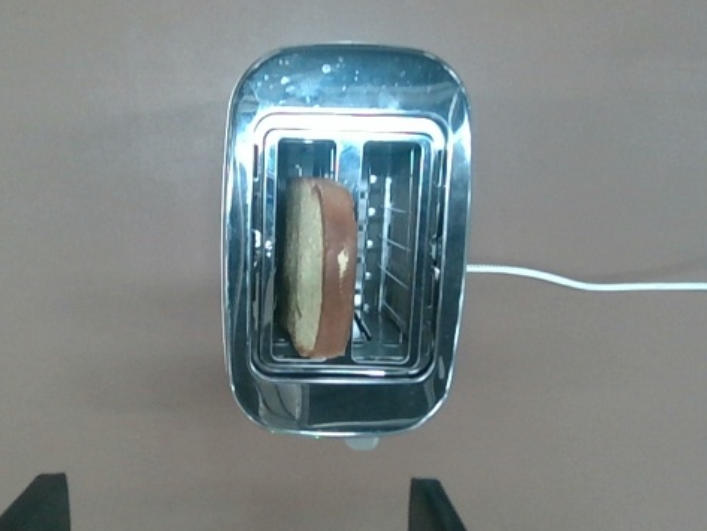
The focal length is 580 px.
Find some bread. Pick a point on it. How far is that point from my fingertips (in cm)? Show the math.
Where the fingertips would meet: pixel (245, 491), depth ≈ 16.4 cm
Bread: pixel (320, 214), depth ≈ 31.3 cm
Forward = object depth − fingertip depth = 31.3 − 16.4 = 14.9 cm
Right of the fingertips ≈ 3.1 cm
Down from the fingertips ≈ -9.5 cm
Straight-line distance = √(forward² + right² + down²) = √(14.9² + 3.1² + (-9.5)²) = 17.9 cm
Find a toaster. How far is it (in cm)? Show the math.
Pixel: (366, 117)
Edge pixels: (333, 435), (354, 44)
Apparent size = √((354 − 333)² + (435 − 44)²) = 392 px
True size ≈ 24.6 cm
Distance = focal length × true size / apparent size = 580 × 24.6 / 392 = 36.4 cm
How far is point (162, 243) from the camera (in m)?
0.542
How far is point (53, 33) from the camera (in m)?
0.511
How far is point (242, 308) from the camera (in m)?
0.367
